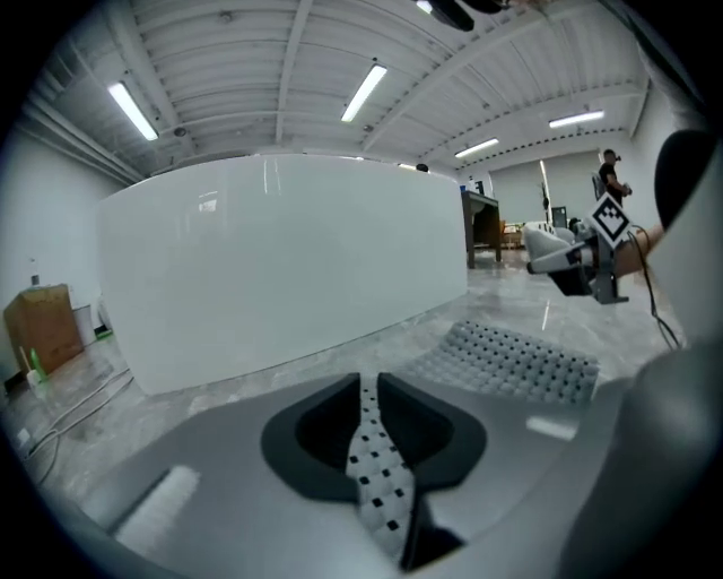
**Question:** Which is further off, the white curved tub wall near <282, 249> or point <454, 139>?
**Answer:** Point <454, 139>

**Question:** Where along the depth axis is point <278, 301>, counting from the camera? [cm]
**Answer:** Roughly 39.8 cm

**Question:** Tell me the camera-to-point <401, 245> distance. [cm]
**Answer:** Roughly 55.6 cm

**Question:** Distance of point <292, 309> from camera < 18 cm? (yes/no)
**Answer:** No

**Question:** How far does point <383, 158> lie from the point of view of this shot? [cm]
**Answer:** Roughly 362.0 cm

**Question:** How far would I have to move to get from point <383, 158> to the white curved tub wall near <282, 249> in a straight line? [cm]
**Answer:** Roughly 451.8 cm

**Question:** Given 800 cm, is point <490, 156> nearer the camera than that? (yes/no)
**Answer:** Yes

